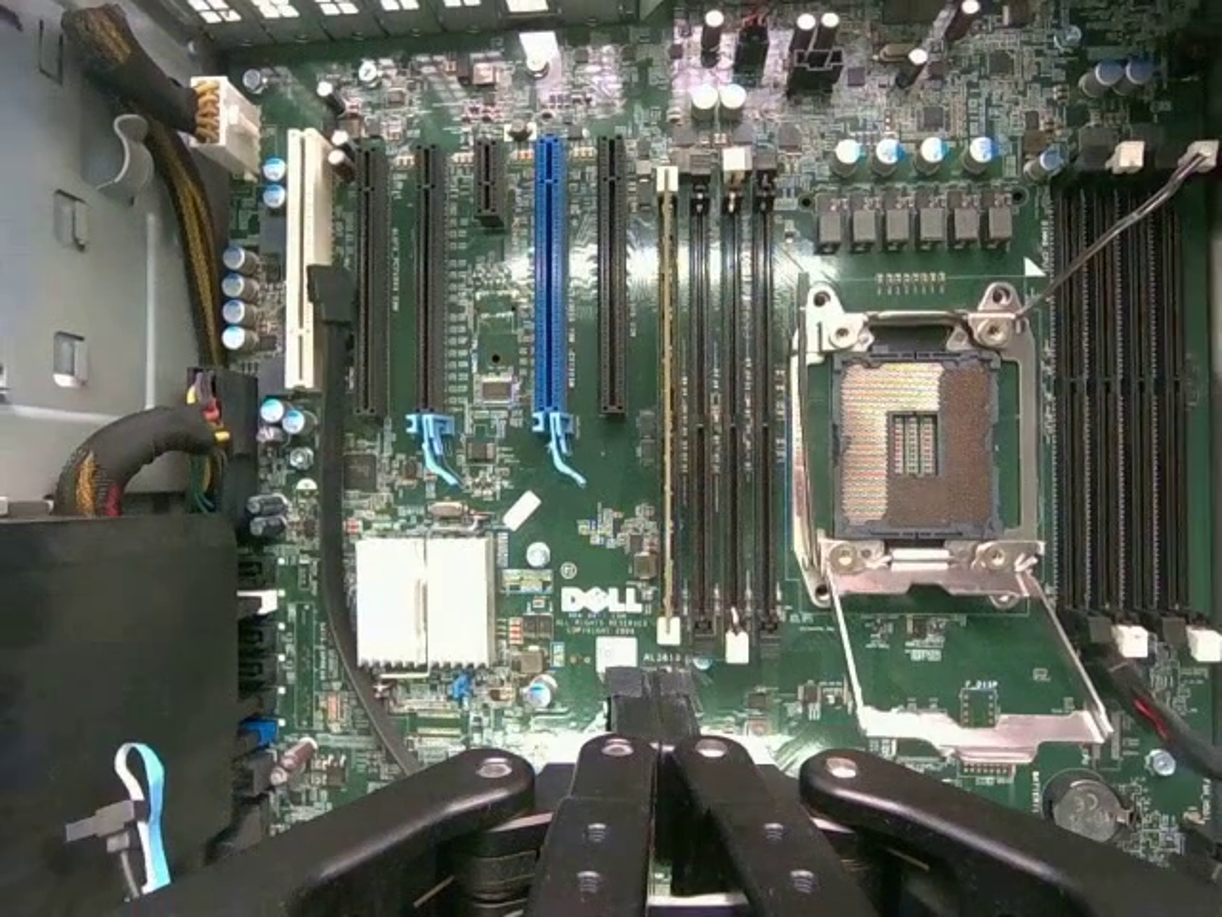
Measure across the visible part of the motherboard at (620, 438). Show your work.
True size ≈ 30.7 cm
Edge pixels: (263, 446), (1208, 425)
Size in the image = √((1208 − 263)² + (446 − 425)²) = 945 px
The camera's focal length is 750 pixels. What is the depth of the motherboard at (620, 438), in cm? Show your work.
Depth = focal length × true size ÷ size in the image = 750 × 30.7 ÷ 945 = 24.4 cm
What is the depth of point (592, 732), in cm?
24.7
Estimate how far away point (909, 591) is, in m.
0.239
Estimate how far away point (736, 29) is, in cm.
24.6
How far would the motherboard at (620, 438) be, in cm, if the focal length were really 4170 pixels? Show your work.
Depth = focal length × true size ÷ size in the image = 4170 × 30.7 ÷ 945 = 135.5 cm
